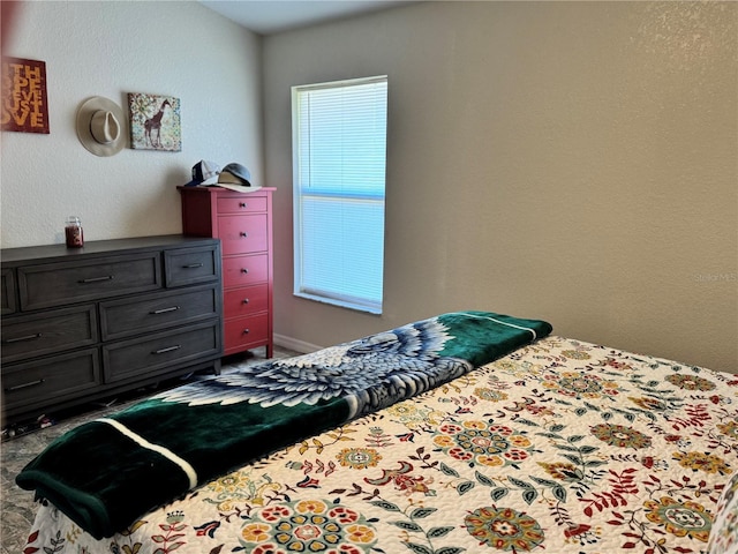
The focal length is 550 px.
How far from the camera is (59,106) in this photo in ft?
9.65

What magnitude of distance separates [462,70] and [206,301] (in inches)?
75.9

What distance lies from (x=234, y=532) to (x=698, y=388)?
4.93 ft

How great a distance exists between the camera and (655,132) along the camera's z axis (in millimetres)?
2295

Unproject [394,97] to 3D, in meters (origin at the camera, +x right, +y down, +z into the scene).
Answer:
(0.15, -1.04, 3.21)

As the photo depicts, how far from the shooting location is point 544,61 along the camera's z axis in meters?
2.57

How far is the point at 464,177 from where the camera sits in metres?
2.94

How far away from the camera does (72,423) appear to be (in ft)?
9.05

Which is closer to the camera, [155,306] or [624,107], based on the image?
[624,107]

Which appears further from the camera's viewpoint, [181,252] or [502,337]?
[181,252]

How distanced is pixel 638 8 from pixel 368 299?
2139 mm

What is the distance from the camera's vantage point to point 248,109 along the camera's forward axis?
3.88 metres

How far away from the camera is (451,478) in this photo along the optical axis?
119cm

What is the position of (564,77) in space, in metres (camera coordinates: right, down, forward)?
(0.89, -0.91, 2.52)

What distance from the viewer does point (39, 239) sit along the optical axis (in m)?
2.93

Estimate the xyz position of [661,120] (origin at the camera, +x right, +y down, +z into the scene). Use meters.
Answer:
(1.20, -0.64, 2.27)

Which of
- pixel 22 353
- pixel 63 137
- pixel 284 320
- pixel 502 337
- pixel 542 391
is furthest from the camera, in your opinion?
pixel 284 320

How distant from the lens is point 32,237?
9.52 ft

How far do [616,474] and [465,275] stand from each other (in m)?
1.85

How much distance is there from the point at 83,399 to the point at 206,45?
2.29 meters

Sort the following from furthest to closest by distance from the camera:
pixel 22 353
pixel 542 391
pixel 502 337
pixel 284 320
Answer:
pixel 284 320 > pixel 22 353 > pixel 502 337 > pixel 542 391

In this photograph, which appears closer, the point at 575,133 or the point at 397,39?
the point at 575,133

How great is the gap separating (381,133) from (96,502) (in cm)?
272
